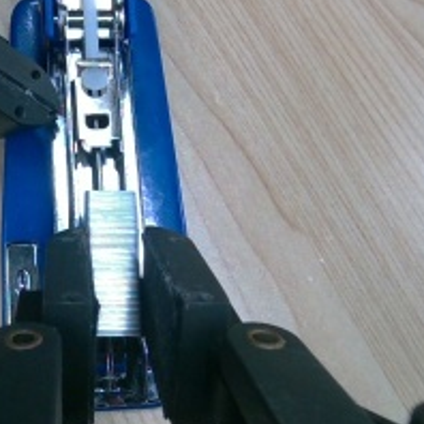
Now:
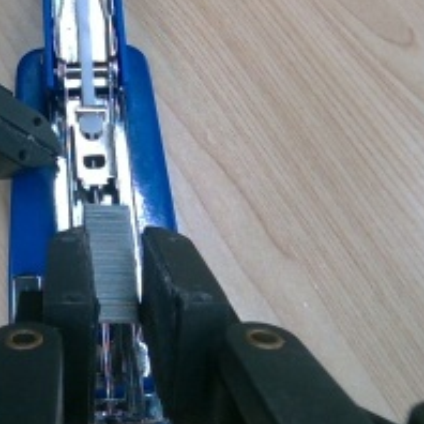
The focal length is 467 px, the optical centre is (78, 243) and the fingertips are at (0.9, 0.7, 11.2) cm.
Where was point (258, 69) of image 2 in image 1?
[271, 26]
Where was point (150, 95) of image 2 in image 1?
[156, 51]
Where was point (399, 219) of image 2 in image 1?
[410, 191]
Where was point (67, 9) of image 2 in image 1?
out of view
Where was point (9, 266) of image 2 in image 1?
[2, 233]
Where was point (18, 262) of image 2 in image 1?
[12, 229]
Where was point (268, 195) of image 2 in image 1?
[276, 163]
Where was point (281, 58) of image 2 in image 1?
[296, 14]
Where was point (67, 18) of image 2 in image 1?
out of view
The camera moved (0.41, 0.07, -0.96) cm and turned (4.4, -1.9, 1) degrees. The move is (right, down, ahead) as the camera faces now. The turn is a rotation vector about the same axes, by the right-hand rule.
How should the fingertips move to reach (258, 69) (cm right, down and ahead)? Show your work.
Same point in image 1: (271, 26)
Lens distortion: small
Corrected for the turn = (271, 26) rotated by (-4.4, 1.9, -1) degrees = (279, 62)
Parallax in x = 279 - 258 = 21 px
Pixels from centre = 279 - 78 = 201 px
Depth = (focal length * move right - pixels from centre * move ahead) / parallax = (467 * 0.41 - 201 * (-0.96)) / 21 = (191.47 - (-192.96)) / 21 = 384.43 / 21 = 18.3 cm
Right of the camera = (x - centre x) * depth / focal length = (258 - 78) * 18.3 / 467 = 7.1 cm
Down from the camera = (y - centre y) * depth / focal length = (69 - 243) * 18.3 / 467 = -6.8 cm
Offset = (right, down, depth) - fingertips = (7.1, -6.8, 18.3) - (0.9, 0.7, 11.2) = (6.2, -7.5, 7.1) cm
Would closing now pinch that exact spot? no
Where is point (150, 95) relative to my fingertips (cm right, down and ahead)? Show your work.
Same point in image 1: (156, 51)
Lens distortion: small
Corrected for the turn = (156, 51) rotated by (-4.4, 1.9, -1) degrees = (167, 89)
Parallax in x = 167 - 150 = 17 px
Pixels from centre = 167 - 78 = 89 px
Depth = (focal length * move right - pixels from centre * move ahead) / parallax = (467 * 0.41 - 89 * (-0.96)) / 17 = (191.47 - (-85.44)) / 17 = 276.91 / 17 = 16.3 cm
Right of the camera = (x - centre x) * depth / focal length = (150 - 78) * 16.3 / 467 = 2.5 cm
Down from the camera = (y - centre y) * depth / focal length = (95 - 243) * 16.3 / 467 = -5.2 cm
Offset = (right, down, depth) - fingertips = (2.5, -5.2, 16.3) - (0.9, 0.7, 11.2) = (1.6, -5.9, 5.1) cm
Would closing now pinch that exact spot? no
